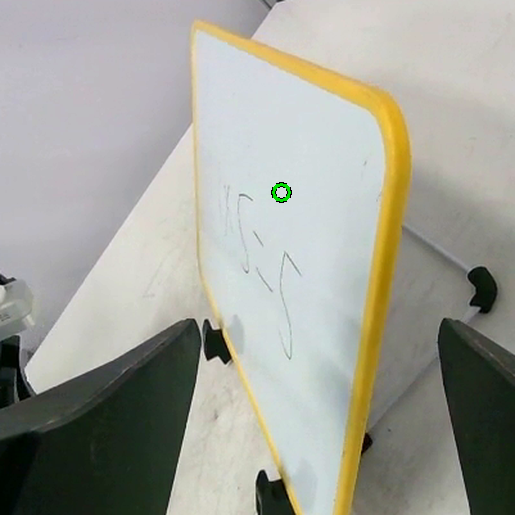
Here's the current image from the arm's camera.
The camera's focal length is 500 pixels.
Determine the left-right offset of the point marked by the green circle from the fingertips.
left: 1.6cm

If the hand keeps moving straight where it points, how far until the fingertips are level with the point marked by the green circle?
8.7cm

